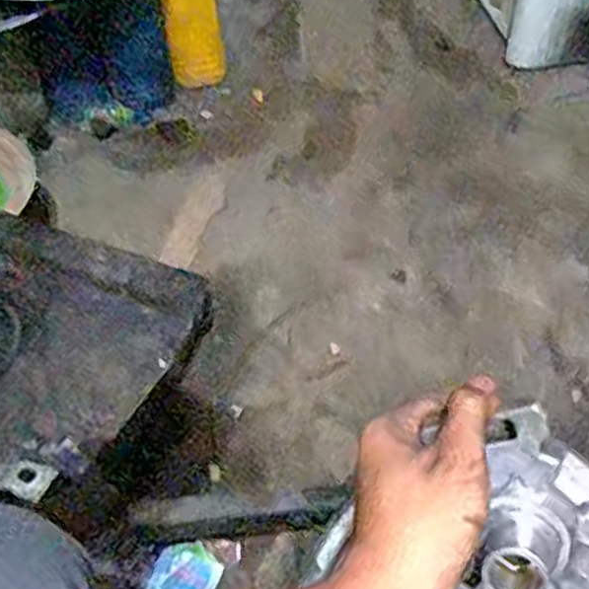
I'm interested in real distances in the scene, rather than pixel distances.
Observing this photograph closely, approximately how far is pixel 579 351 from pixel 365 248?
32.1 cm

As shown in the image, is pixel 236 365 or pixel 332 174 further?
pixel 332 174

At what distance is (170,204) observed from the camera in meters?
1.16

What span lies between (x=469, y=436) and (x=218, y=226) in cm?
78.4

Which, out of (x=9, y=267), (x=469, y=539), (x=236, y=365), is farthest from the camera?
(x=236, y=365)

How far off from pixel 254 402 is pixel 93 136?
1.801ft

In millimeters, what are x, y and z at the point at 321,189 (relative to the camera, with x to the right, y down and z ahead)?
(41, -161, 1162)

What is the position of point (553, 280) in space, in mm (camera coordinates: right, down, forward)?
(359, -19, 1040)

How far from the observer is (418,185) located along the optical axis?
1.17m

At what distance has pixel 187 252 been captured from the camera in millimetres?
1062

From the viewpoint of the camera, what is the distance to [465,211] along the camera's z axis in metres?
1.13

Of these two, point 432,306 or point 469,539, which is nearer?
point 469,539

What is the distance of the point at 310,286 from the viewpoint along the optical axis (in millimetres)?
1034

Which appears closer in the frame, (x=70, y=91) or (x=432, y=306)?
(x=432, y=306)

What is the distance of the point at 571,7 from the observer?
1.23 metres

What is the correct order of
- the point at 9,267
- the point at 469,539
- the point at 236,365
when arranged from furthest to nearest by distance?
the point at 236,365, the point at 9,267, the point at 469,539

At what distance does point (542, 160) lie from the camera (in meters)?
1.20

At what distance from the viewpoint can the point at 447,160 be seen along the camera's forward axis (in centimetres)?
120.6

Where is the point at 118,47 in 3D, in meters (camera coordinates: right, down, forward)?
(-0.274, -0.385, 1.181)

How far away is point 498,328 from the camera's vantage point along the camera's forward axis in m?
1.00

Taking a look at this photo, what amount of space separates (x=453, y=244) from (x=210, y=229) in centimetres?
35.1

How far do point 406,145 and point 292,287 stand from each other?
359mm

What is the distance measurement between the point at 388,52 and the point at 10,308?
104.1 cm
